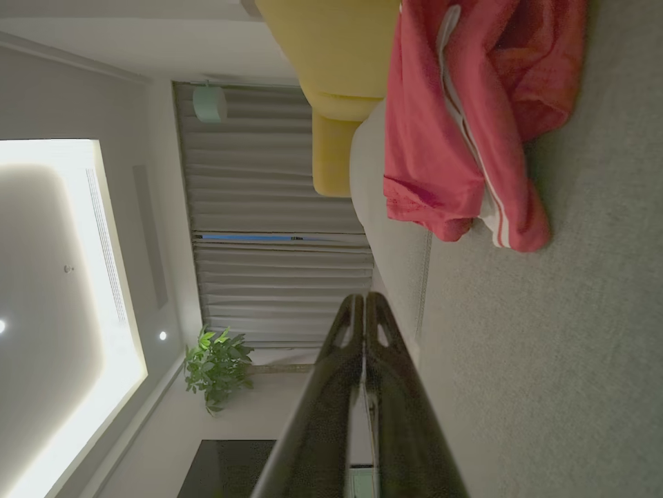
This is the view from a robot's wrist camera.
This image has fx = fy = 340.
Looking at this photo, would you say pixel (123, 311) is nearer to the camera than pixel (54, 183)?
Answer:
No.
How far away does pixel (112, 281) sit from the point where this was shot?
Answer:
Somewhere near 304 centimeters.
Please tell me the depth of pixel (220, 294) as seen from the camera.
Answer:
402 centimeters, roughly.
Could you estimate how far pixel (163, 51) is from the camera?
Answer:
About 223 centimeters.
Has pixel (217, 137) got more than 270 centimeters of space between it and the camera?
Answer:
Yes.
